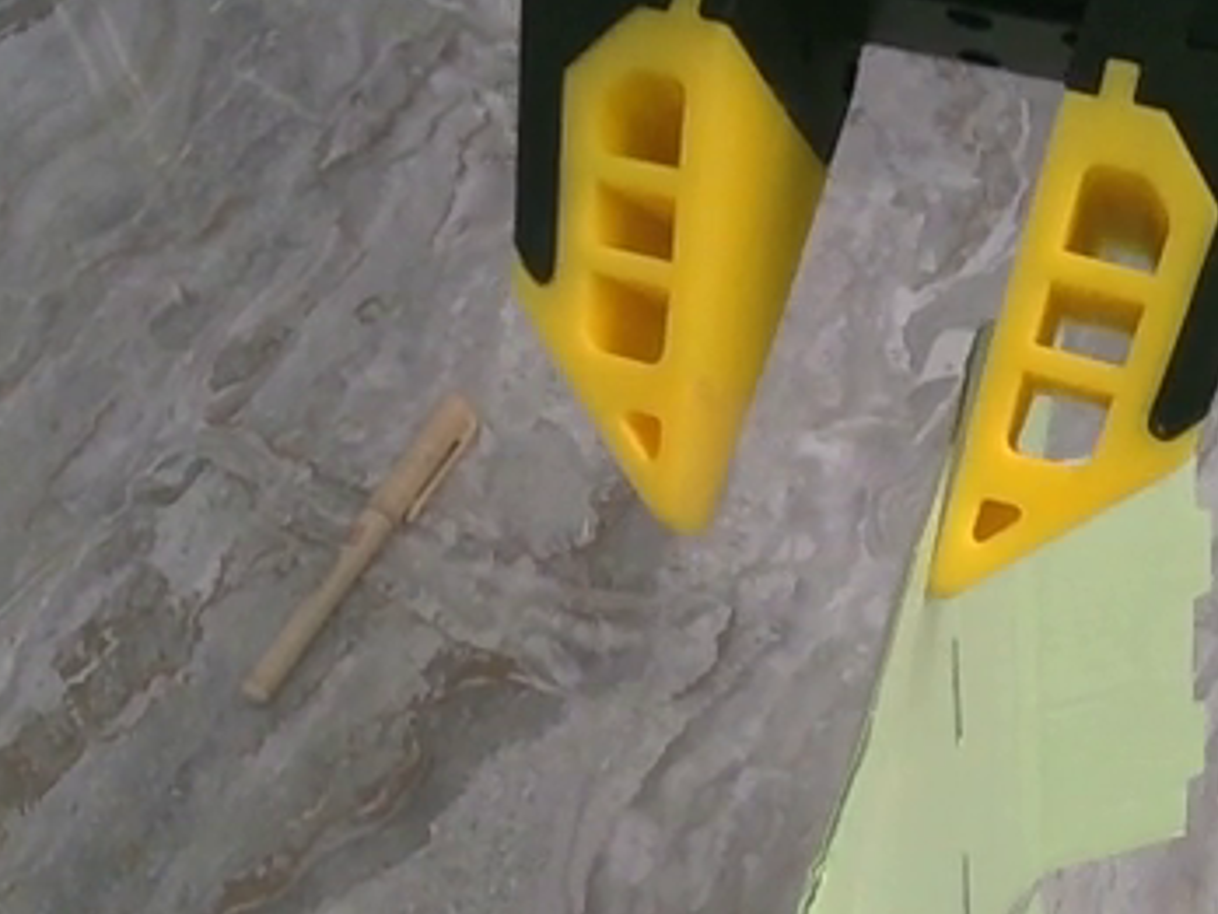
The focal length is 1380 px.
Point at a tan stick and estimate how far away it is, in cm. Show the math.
Location: (449, 428)
Edges: (251, 699), (468, 406)
Apparent size = sqrt((468 - 251)^2 + (699 - 406)^2) = 365 px
Real size: about 13.5 cm
Distance from the camera = focal length * real size / apparent size = 1380 * 13.5 / 365 = 51.0 cm
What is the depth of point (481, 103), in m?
0.617
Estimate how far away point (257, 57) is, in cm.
63.7
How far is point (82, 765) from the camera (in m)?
0.455
